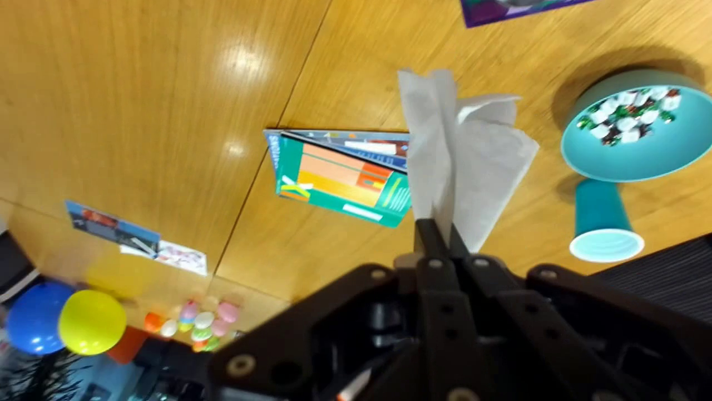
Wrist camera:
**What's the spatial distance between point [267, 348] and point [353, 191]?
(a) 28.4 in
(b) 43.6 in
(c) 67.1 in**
a

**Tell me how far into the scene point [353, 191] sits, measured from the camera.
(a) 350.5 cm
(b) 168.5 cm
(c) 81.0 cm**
c

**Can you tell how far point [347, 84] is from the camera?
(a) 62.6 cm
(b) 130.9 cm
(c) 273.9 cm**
a

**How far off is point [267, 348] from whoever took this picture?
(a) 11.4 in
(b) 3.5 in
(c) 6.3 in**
b

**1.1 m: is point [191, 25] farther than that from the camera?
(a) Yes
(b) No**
b

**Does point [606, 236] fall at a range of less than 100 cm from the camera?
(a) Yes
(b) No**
a

